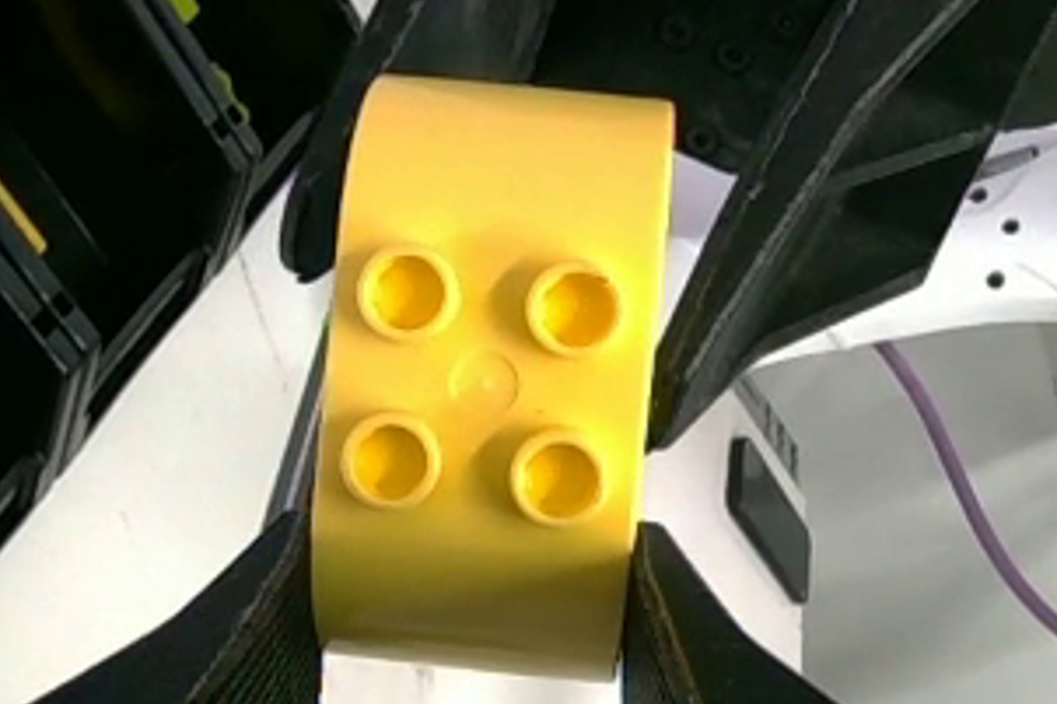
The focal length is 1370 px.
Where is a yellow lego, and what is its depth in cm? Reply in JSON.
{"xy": [505, 218], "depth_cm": 13.1}
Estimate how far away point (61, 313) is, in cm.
40.7
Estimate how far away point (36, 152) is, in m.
0.511
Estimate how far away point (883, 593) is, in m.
1.474
